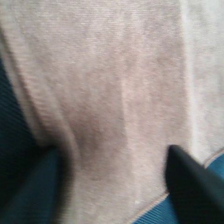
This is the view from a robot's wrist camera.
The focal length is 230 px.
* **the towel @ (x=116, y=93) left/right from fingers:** Right by 0.4 centimeters
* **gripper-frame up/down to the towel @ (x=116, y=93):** Up by 2.7 centimeters
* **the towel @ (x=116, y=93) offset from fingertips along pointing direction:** 3.3 centimeters
